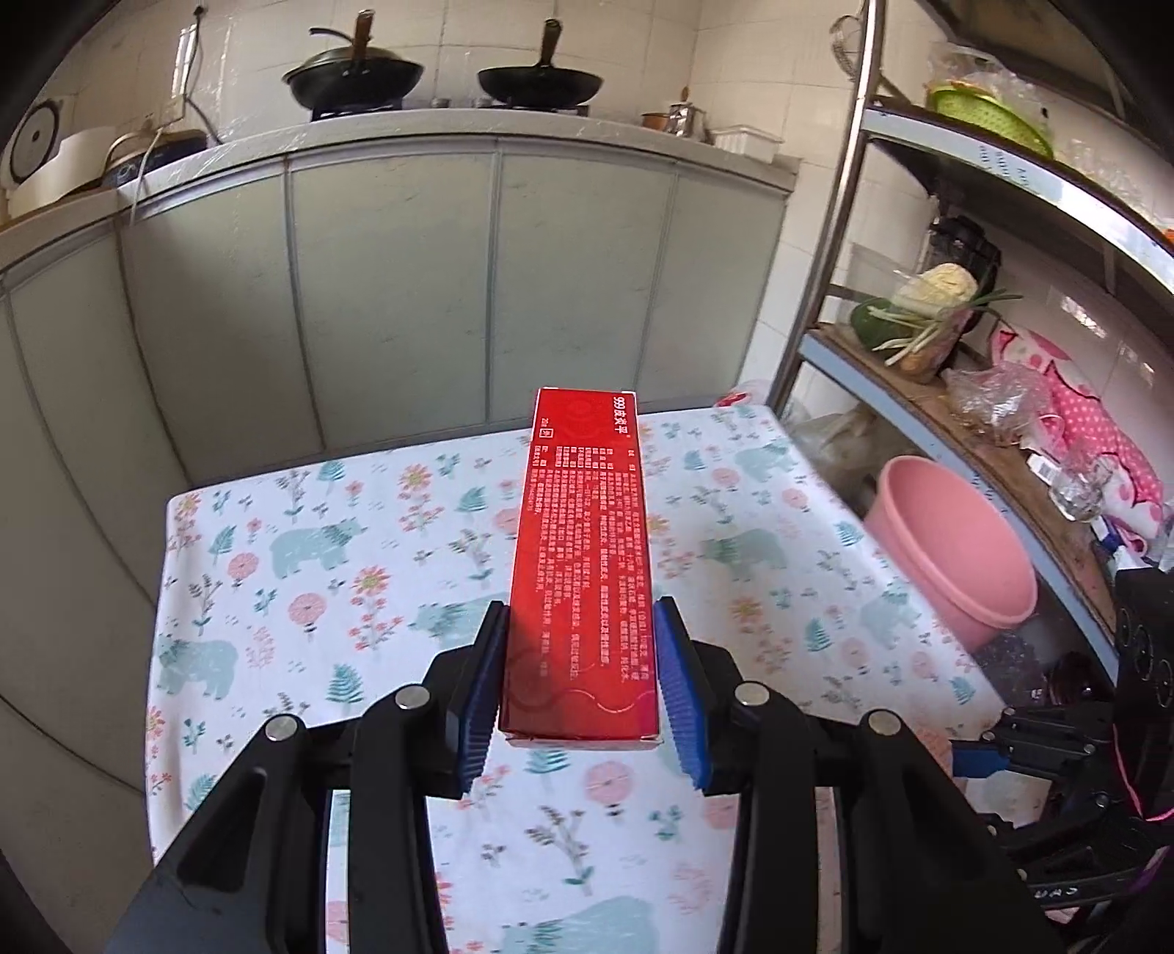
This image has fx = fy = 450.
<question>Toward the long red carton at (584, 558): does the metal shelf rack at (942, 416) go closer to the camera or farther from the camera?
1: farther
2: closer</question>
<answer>2</answer>
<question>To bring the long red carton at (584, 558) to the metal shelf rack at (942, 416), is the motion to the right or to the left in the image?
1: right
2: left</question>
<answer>1</answer>
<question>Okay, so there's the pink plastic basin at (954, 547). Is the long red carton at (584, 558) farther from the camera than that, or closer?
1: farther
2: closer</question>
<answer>2</answer>
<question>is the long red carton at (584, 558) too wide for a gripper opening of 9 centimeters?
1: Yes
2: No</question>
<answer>2</answer>
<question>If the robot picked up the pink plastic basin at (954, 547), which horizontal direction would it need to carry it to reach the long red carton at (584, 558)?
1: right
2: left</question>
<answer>2</answer>
